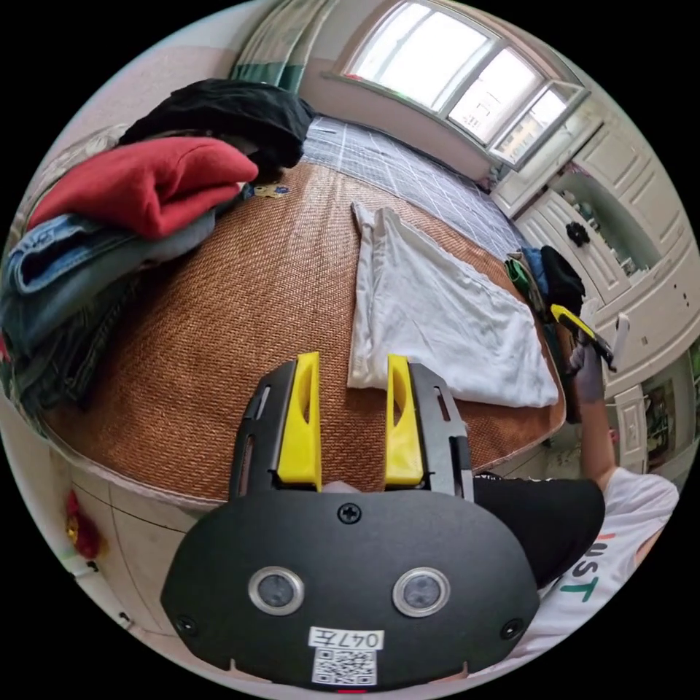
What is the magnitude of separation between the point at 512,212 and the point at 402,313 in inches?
142.31

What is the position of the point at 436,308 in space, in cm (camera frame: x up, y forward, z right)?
(15.4, 62.0, 26.9)

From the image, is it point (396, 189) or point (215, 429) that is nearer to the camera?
point (215, 429)

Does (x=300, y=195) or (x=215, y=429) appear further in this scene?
(x=300, y=195)

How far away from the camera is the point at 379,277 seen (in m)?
0.545

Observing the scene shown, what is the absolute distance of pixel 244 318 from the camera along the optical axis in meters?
0.365

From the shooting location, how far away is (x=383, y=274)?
0.561 meters

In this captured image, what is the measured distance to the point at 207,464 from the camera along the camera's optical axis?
0.257 metres

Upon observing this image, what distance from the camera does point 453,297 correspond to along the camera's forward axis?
2.371ft

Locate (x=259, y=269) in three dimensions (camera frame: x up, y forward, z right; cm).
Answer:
(19.7, 41.7, -21.1)

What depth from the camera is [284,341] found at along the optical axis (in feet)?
1.254

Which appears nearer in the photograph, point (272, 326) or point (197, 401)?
point (197, 401)

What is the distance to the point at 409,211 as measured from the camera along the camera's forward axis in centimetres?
90.0

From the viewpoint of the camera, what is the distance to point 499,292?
0.970 m

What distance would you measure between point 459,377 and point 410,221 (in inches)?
30.48

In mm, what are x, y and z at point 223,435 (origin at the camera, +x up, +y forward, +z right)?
(-130, 285, -212)

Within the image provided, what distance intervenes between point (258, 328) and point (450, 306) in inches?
24.43

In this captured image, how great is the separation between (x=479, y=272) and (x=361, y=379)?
3.322ft

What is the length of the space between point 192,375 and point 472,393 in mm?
674

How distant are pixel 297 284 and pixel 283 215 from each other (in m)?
0.283

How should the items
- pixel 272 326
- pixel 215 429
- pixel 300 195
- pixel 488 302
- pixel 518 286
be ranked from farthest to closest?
pixel 518 286 > pixel 488 302 > pixel 300 195 > pixel 272 326 > pixel 215 429

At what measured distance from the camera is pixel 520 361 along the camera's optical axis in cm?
77.2

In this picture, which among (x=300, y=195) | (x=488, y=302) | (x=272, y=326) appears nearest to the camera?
(x=272, y=326)
